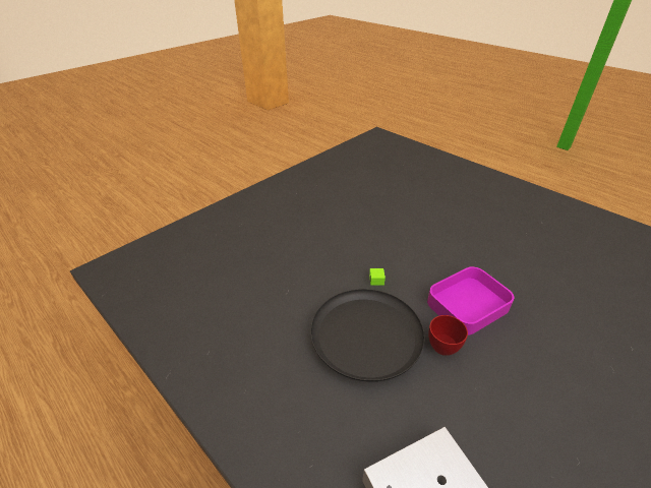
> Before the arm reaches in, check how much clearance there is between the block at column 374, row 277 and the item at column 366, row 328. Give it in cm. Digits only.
3
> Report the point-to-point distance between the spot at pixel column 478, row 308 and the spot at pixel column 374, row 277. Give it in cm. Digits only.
21
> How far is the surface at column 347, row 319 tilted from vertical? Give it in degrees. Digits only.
90
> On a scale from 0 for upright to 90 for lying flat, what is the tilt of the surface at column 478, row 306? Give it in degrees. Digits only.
90
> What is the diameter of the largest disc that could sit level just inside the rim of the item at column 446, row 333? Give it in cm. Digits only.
6
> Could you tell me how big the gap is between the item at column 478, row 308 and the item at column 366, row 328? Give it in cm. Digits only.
5
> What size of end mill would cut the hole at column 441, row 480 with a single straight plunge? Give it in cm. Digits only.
1
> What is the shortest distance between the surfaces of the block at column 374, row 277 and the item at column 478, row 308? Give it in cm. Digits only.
9
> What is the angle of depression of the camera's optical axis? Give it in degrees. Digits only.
40
